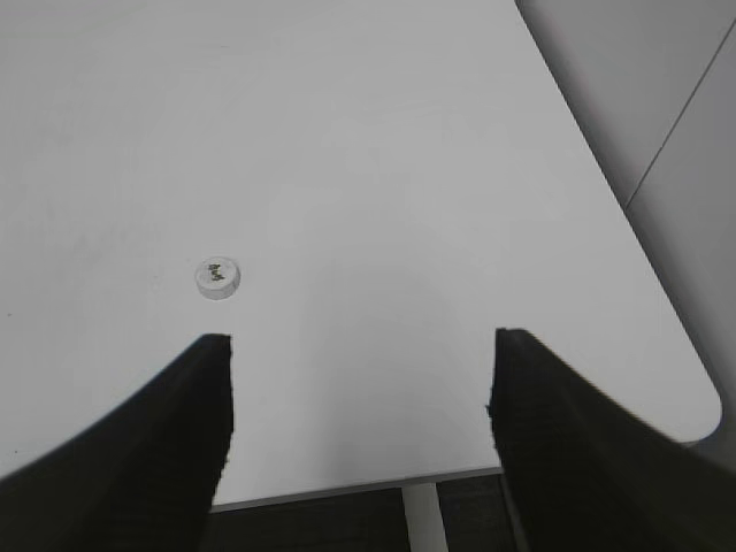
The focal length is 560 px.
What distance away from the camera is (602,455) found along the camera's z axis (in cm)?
7.4

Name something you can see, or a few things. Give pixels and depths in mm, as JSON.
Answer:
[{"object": "white leg", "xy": [420, 519], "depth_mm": 936}]

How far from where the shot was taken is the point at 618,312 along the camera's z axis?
1.338ft

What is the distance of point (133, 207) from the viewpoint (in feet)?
1.457

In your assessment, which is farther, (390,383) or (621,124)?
(621,124)

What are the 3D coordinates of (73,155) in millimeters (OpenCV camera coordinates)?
(-248, -83, 474)

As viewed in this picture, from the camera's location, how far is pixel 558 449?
0.086 meters

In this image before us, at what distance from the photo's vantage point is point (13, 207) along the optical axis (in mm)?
439

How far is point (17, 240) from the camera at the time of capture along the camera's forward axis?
422 millimetres

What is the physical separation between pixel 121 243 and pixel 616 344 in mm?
365

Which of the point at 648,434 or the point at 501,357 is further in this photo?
the point at 501,357

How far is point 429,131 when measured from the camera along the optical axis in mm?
511

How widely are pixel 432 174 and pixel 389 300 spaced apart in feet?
0.434

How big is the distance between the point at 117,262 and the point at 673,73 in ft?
1.434

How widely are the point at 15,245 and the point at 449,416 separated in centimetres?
33.6

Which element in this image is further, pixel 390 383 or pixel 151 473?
pixel 390 383

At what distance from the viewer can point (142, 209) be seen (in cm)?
44.4

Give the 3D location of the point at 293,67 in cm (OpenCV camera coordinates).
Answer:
(-7.5, -18.4, 55.5)
